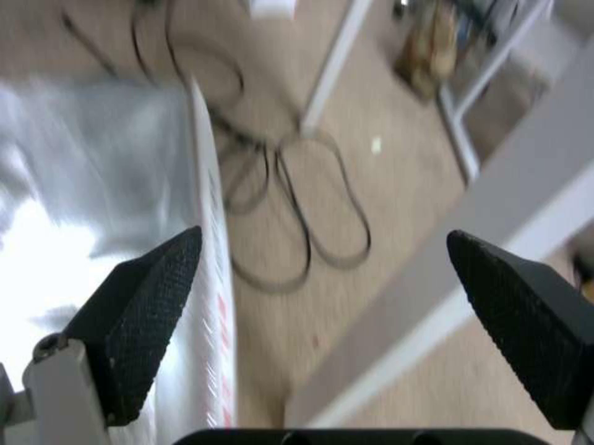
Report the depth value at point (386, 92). Approx. 43.7 in
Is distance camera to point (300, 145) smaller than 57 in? Yes
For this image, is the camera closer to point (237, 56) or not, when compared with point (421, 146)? Yes
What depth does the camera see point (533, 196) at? Approx. 6.7 in
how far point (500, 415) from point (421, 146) Approx. 25.7 in
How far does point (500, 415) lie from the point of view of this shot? Approx. 23.3 in
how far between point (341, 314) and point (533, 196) Approx. 16.5 in
